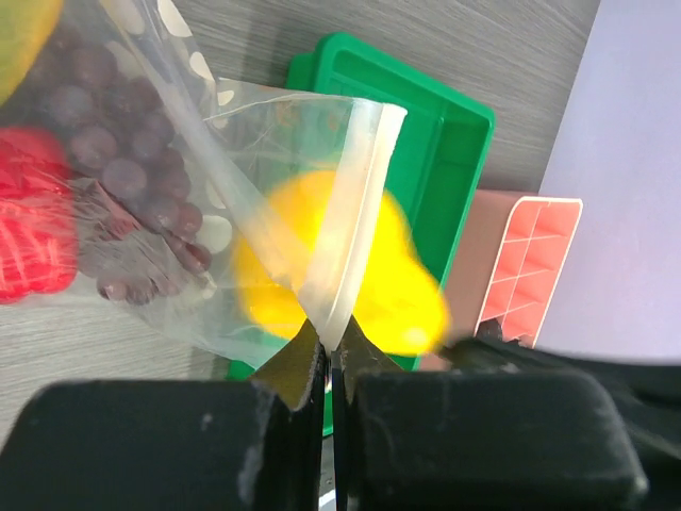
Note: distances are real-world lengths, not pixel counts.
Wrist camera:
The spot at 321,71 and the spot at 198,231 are 5.5 inches apart.
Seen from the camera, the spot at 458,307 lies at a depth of 22.1 inches.
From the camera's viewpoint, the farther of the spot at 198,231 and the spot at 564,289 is the spot at 564,289.
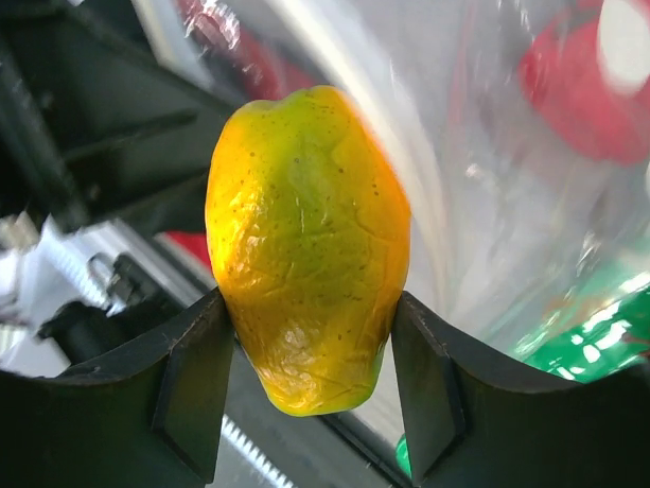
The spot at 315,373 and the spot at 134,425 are 2.6 inches apart.
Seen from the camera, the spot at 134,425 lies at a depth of 2.5 inches.
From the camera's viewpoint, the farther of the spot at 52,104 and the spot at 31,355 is the spot at 31,355.
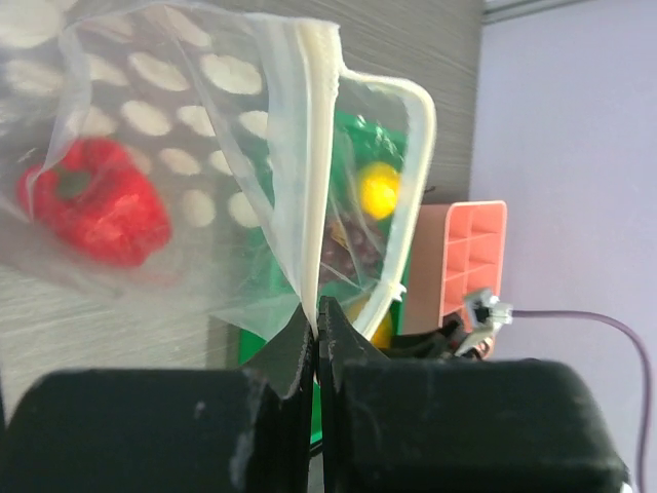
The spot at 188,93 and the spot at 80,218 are 5.0 inches apart.
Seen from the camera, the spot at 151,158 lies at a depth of 12.6 inches.
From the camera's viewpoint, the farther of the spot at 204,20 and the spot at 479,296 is the spot at 479,296.
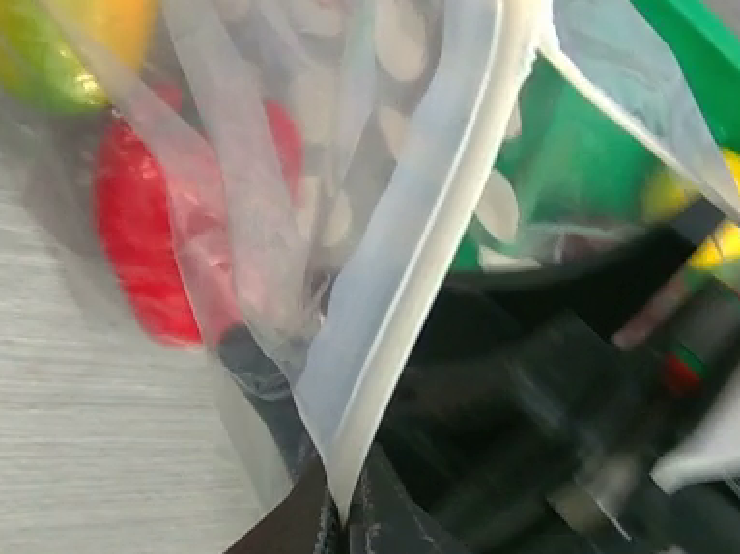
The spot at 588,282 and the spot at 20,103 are 8.2 inches apart.
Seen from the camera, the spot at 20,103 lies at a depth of 10.7 inches.
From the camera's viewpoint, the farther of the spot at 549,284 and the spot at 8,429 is the spot at 8,429.
